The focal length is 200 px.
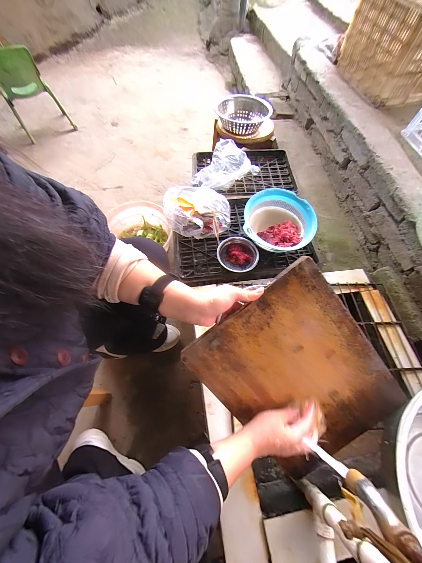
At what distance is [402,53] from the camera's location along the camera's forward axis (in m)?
0.724

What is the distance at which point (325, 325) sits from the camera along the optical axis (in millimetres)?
378

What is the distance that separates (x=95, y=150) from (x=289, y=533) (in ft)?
6.002

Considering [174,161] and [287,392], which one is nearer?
[287,392]

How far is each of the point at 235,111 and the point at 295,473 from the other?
1.353m

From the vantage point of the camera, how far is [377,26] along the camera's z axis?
0.786 meters

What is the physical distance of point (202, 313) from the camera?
1.062ft

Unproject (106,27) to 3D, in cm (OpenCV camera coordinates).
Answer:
(-84.6, -206.2, 160.0)

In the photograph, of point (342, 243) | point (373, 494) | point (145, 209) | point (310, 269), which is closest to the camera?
point (373, 494)

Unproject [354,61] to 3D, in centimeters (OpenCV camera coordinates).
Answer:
(66.6, -102.2, 91.5)

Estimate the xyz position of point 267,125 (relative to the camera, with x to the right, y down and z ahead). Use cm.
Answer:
(25.9, -71.6, 90.4)

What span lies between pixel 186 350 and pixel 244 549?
383mm

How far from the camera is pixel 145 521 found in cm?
21.5

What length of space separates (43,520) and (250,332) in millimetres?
317

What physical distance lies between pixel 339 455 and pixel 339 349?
391 millimetres

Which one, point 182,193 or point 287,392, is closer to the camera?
point 287,392

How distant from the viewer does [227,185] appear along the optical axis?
803mm

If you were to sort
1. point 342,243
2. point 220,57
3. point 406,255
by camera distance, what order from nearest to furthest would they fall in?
point 406,255
point 342,243
point 220,57

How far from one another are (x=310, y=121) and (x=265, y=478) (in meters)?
1.449

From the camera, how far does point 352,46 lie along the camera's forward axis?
0.920m

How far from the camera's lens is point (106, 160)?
1.226 meters

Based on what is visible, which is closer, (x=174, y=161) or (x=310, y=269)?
(x=310, y=269)

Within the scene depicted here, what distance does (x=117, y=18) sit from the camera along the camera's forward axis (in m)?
1.561
